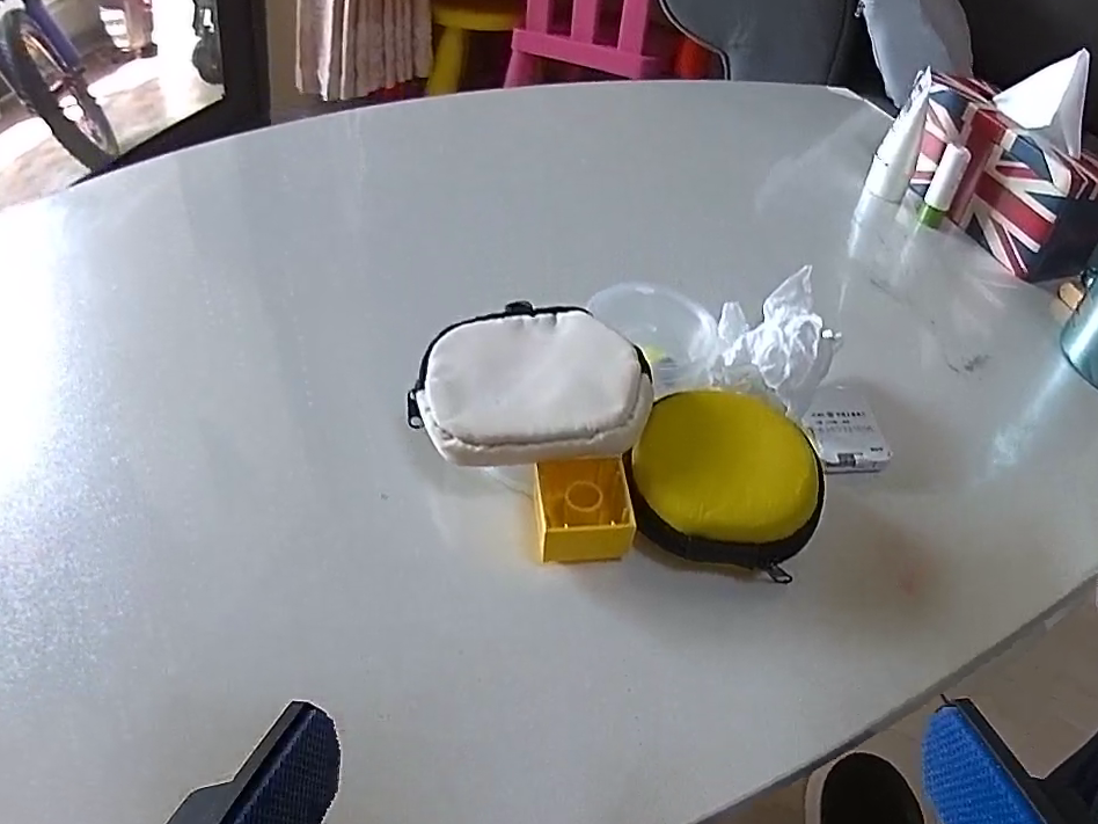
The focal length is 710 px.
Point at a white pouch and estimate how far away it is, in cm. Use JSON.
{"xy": [510, 386], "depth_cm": 24.9}
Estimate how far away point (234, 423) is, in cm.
26.7
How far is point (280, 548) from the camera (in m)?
0.238
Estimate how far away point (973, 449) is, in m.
0.328
